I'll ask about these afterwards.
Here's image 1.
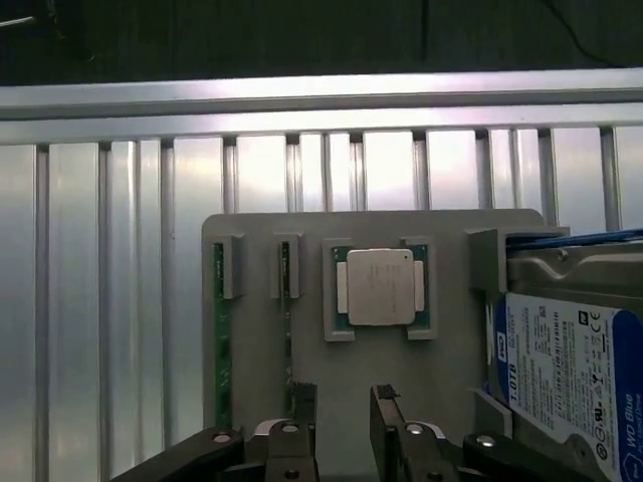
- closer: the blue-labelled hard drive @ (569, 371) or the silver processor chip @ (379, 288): the blue-labelled hard drive
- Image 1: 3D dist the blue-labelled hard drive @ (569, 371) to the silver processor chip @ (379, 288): 10 centimetres
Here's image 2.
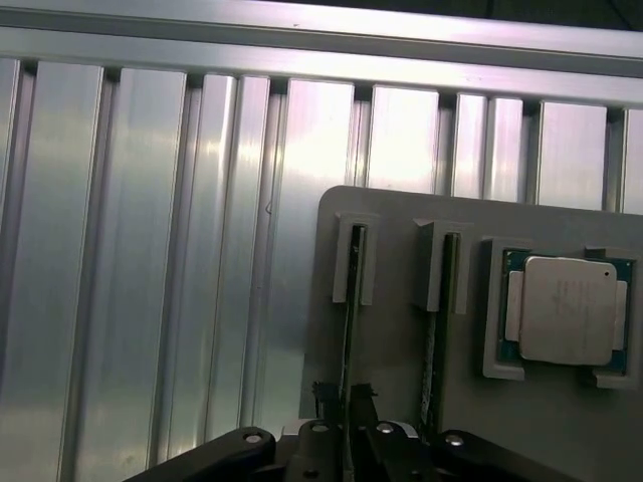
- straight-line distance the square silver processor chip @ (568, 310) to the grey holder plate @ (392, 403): 8 centimetres
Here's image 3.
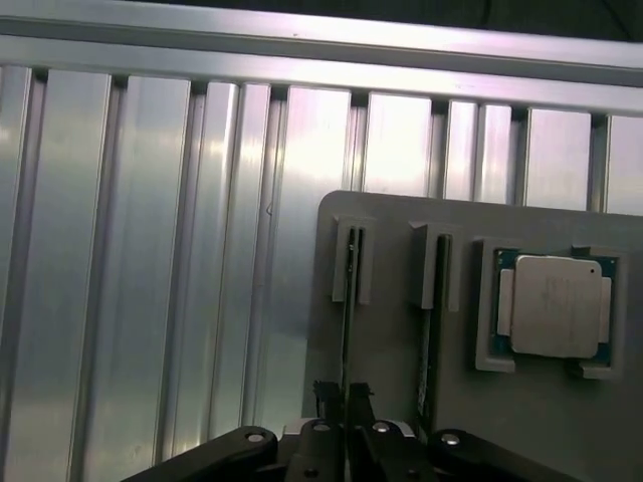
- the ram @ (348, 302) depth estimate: 16 centimetres
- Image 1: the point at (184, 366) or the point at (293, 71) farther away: the point at (293, 71)
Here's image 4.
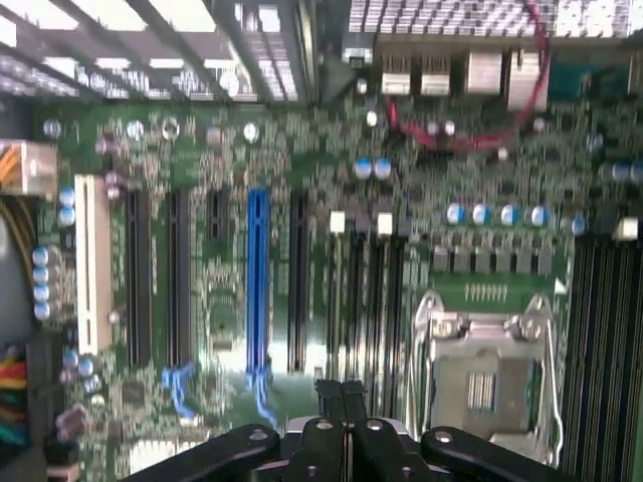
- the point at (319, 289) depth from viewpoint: 20 centimetres
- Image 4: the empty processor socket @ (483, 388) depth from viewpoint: 20 centimetres
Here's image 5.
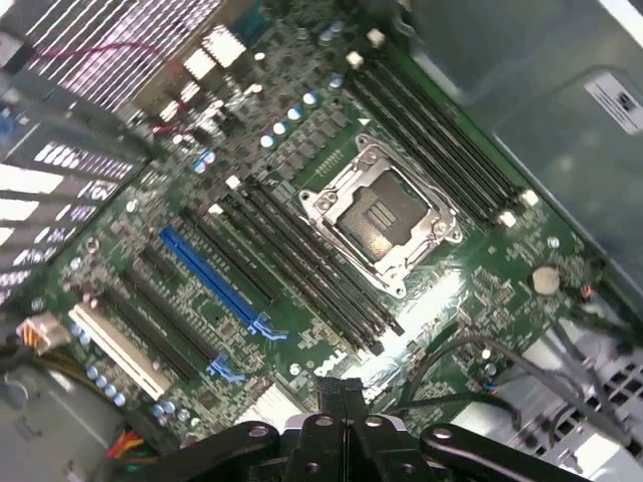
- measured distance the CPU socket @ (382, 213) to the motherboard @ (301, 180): 6 centimetres
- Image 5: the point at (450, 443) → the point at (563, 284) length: 23 centimetres
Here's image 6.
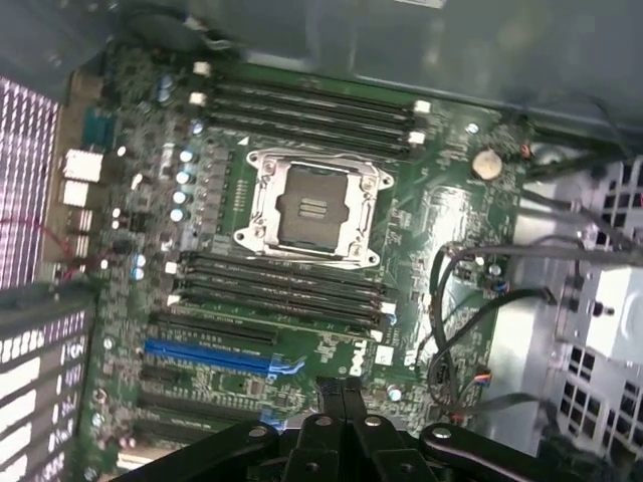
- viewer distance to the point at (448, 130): 28 centimetres
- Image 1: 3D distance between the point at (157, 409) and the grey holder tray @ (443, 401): 17 centimetres
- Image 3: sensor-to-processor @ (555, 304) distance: 17 centimetres
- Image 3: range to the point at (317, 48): 19 centimetres
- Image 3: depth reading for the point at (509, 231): 18 centimetres
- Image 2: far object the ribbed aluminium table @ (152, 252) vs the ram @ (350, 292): the ribbed aluminium table
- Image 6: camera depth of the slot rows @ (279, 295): 28 centimetres
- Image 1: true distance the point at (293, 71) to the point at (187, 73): 29 centimetres
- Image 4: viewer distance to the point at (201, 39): 12 centimetres
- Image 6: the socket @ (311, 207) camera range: 28 centimetres
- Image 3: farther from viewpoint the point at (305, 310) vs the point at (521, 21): the point at (521, 21)
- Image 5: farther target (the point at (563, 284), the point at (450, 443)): the point at (563, 284)
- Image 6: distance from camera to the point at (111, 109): 28 centimetres
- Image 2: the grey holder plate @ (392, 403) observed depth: 17 centimetres
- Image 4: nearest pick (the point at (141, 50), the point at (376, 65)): the point at (141, 50)
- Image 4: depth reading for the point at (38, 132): 20 centimetres
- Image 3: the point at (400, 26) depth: 20 centimetres
